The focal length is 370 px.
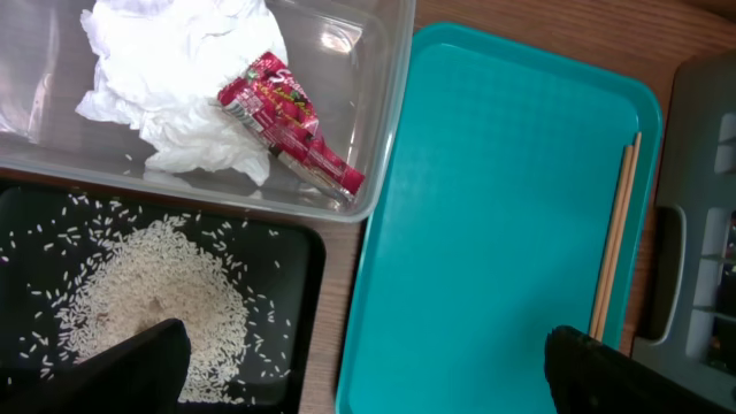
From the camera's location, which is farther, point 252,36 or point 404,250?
point 404,250

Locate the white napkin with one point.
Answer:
[173, 79]

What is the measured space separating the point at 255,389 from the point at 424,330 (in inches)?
6.67

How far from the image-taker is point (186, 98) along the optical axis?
29.5cm

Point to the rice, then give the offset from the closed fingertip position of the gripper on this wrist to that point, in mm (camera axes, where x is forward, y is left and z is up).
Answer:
[150,286], offset (223, 186, -33)

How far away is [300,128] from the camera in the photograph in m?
0.290

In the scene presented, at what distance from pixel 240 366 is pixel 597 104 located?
17.77 inches

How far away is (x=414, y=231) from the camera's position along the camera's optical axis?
0.367m

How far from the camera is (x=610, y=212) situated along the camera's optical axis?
0.413 meters

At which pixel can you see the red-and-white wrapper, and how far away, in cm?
[288, 121], 29.1 cm

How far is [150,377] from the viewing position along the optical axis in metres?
0.079

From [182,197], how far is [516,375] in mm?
381

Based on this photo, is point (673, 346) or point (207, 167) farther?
point (673, 346)

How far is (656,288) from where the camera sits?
427 millimetres

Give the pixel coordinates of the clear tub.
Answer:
[385, 137]

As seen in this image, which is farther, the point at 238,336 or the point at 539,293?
the point at 539,293

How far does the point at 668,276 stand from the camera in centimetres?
41.3

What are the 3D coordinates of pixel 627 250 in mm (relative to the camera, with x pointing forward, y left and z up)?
(410, -287, -46)

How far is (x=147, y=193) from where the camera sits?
31.4cm

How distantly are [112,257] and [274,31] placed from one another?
0.233 metres

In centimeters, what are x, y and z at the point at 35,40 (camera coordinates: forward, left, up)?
(28.8, 25.9, 13.0)

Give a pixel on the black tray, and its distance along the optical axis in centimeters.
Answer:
(300,286), 34.6 centimeters
